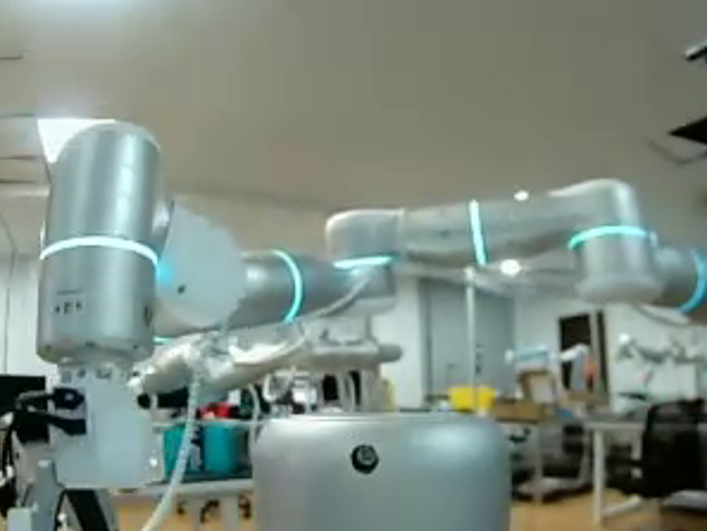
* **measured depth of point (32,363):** 4.19m
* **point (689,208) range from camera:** 3.88m
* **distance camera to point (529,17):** 2.04m
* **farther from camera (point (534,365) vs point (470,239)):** point (534,365)
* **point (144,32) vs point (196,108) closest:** point (144,32)
